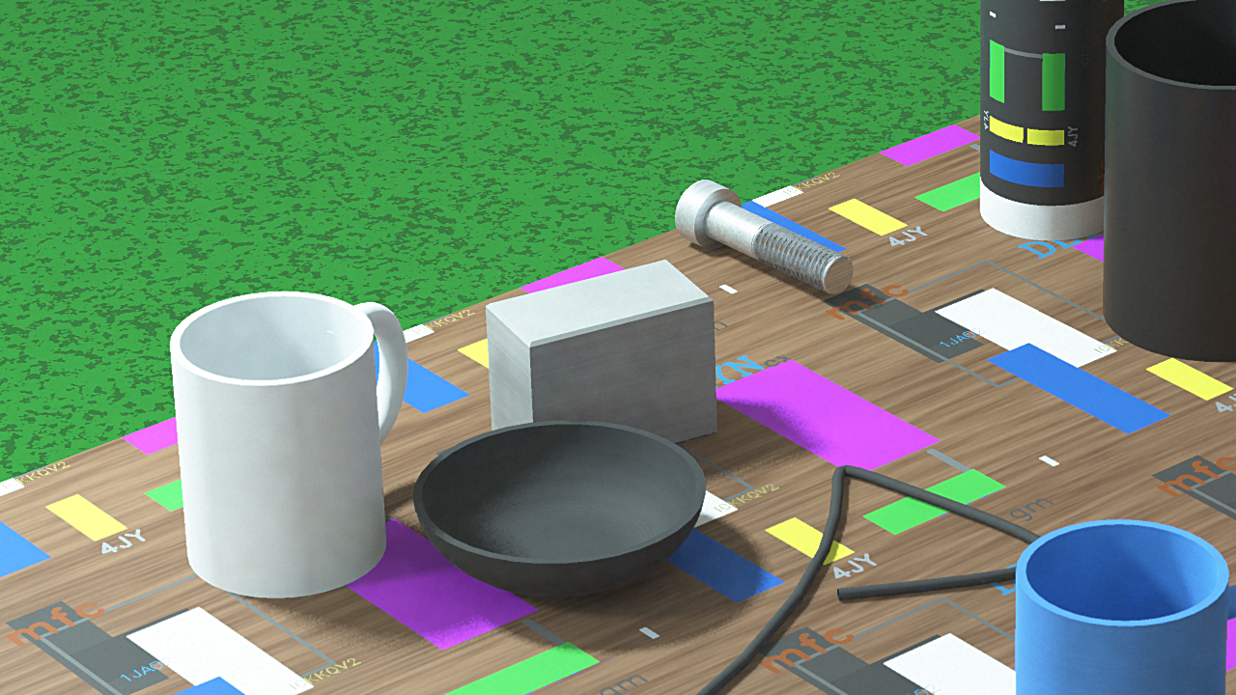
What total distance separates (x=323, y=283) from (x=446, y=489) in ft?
5.299

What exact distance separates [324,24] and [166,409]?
610 mm

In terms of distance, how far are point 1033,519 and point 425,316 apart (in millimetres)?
1578

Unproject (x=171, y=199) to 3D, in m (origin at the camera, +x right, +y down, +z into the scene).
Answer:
(-0.311, -0.103, 3.447)

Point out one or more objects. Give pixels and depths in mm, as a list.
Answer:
- block [607,354]: 1750 mm
- bolt [757,237]: 1889 mm

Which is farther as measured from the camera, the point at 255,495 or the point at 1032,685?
the point at 255,495

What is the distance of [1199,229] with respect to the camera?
5.903 ft

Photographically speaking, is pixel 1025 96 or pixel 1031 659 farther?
pixel 1025 96

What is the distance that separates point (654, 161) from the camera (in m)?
3.476

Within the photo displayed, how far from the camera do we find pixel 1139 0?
3697mm

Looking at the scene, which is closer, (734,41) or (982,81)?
(982,81)

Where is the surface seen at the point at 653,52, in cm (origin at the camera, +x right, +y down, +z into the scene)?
(2.6, -21.7, 364.2)

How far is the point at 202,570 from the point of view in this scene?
1.704 meters

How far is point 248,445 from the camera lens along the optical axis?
1666 mm

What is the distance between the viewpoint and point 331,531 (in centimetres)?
168.7

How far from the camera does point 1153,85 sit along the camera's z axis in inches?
70.18

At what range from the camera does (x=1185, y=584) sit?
5.121 feet

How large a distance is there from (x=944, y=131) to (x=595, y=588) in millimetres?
406
